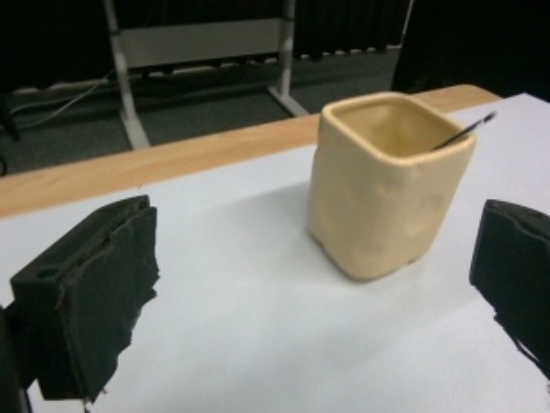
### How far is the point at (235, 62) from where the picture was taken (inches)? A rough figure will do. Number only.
88

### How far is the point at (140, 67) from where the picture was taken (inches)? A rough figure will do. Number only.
79

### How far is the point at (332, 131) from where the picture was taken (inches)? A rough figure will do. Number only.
10

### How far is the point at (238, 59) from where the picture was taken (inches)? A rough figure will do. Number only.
87

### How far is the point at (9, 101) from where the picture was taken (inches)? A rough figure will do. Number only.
71

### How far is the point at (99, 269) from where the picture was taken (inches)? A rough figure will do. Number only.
3

